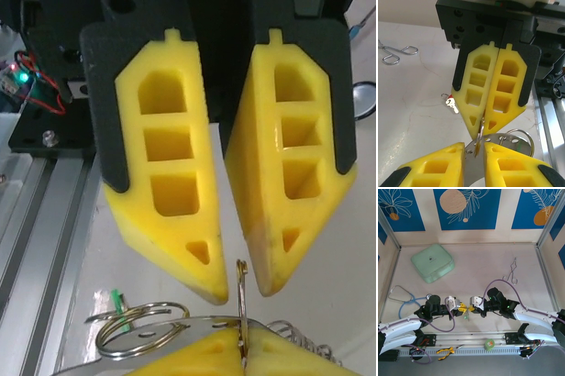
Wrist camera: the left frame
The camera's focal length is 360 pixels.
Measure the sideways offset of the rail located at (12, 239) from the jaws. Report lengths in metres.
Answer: 0.162 metres left.
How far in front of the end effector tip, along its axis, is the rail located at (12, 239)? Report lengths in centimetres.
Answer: Approximately 14.7 centimetres.
